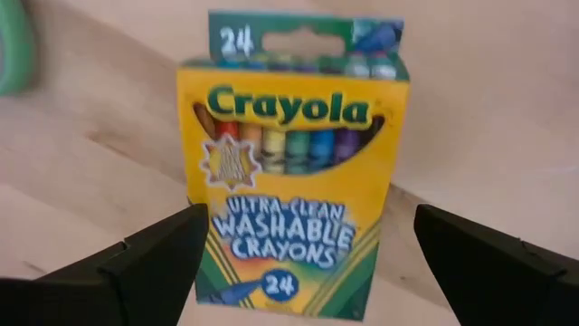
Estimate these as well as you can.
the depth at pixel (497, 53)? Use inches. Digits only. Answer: 4
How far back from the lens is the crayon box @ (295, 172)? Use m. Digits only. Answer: 0.11
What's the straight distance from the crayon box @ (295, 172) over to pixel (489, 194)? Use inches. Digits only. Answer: 3
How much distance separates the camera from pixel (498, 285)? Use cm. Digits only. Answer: 7
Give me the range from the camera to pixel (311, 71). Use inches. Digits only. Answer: 4
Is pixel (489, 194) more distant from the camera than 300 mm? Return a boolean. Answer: false
